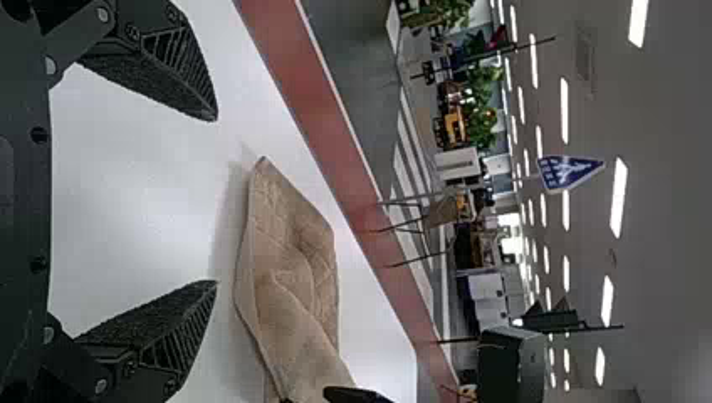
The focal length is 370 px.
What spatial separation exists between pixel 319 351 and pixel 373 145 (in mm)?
3713

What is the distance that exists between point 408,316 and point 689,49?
11.279ft

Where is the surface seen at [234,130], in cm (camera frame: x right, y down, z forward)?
(-12.6, -7.2, 37.5)

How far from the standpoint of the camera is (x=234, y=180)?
14.28 inches

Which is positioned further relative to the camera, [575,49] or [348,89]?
[575,49]

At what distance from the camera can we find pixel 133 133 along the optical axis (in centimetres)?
26.7

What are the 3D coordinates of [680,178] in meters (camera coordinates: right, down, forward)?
(2.907, -0.190, 3.223)

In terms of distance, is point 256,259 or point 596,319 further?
point 596,319

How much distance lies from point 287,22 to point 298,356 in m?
2.56

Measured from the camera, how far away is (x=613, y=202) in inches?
185.33

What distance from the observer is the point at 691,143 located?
9.779ft

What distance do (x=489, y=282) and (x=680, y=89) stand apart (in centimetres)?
616.2

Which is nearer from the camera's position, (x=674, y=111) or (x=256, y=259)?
(x=256, y=259)

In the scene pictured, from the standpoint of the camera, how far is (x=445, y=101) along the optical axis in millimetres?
10200

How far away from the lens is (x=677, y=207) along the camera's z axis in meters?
3.37

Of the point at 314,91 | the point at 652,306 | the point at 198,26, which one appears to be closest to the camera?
the point at 198,26

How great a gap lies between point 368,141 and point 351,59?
87.9 centimetres

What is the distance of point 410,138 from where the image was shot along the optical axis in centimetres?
624.3

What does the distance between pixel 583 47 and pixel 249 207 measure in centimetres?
583.4

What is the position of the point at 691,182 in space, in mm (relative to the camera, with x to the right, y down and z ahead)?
(2867, -153, 3084)

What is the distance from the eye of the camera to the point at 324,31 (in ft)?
10.39

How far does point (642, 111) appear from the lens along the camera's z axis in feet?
12.04

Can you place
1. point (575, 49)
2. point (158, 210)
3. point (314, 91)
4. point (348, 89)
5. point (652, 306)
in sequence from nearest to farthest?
point (158, 210)
point (314, 91)
point (348, 89)
point (652, 306)
point (575, 49)
